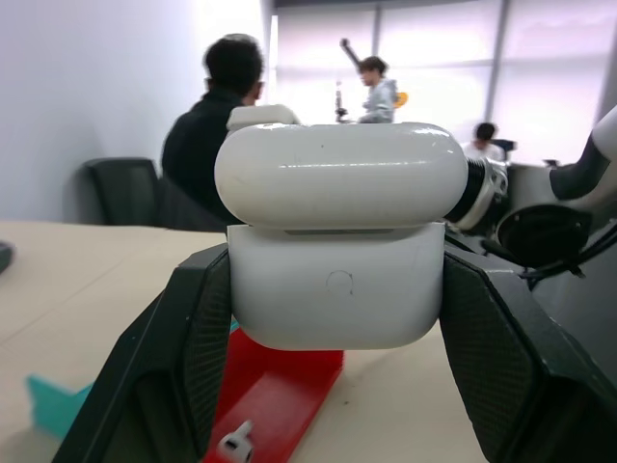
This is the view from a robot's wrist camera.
| dist the spot at (245, 204) to the case at (337, 236) (cm) | 2.2 |
| closest to lens, the spot at (321, 140) or the spot at (269, 405) | spot at (321, 140) |
| camera range to the case at (337, 236) (cm) | 8.6 |
| camera depth of the spot at (427, 274) (cm) | 8.5 |
